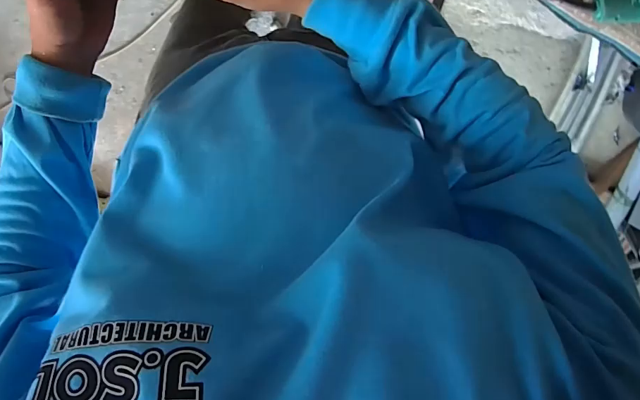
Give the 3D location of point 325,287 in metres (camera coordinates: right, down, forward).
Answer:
(0.003, 0.039, 0.195)

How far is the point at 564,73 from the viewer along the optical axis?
4.466 feet

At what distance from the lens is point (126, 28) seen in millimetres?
1104

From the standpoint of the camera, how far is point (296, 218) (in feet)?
0.777

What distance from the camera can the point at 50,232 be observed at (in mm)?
283

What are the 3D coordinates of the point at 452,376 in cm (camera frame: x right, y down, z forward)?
(5.7, 7.0, 16.2)

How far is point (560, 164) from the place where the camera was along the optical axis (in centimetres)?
28.2

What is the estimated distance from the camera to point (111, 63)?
1.159 m

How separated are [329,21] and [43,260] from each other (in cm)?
27.8

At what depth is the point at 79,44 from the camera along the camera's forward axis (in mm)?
268

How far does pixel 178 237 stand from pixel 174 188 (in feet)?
0.120

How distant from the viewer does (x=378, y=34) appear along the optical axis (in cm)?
29.1

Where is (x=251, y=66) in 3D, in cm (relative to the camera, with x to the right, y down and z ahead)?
(-4.9, -9.9, 31.0)

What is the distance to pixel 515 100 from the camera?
300 mm
